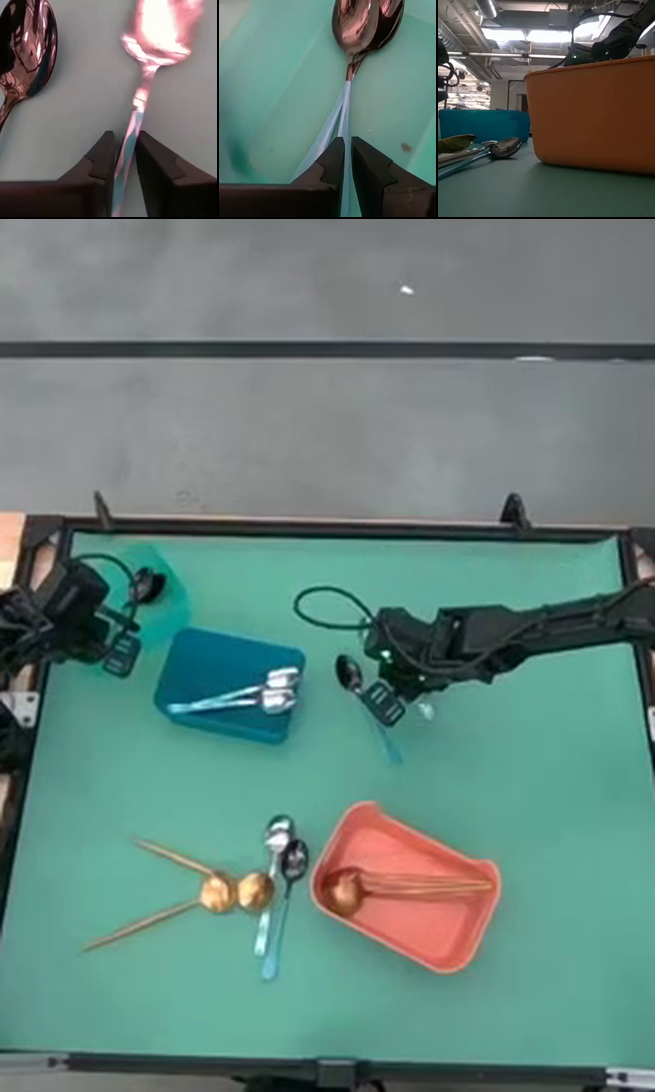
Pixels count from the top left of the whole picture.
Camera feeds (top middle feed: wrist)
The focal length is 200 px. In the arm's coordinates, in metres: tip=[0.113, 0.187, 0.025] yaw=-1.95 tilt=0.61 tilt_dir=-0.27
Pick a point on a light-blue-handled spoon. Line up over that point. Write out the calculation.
Light-blue-handled spoon: pixel (365, 24)
Going straight down, the gripper lands at: (346, 147)
Gap right in the picture ≈ 0.016 m
Gap up in the picture ≈ 0.083 m
Picture right, in the arm's axes = (cos(yaw), sin(yaw)) = (cos(-1.95), sin(-1.95)) = (-0.370, -0.929)
Picture up, in the arm's axes = (-sin(yaw), cos(yaw)) = (0.929, -0.370)
Move = gap right × picture right + gap up × picture up = 0.016 × (-0.370, -0.929) + 0.083 × (0.929, -0.370) = (0.071, -0.046) m
New position = tip + move = (0.113, 0.187) + (0.071, -0.046) = (0.184, 0.141) m
Distance to move = √(0.071² + (-0.046)²) = 0.085 m
Lined up before the move (within 0.02 m)? 0.085 ≥ 0.02, so no
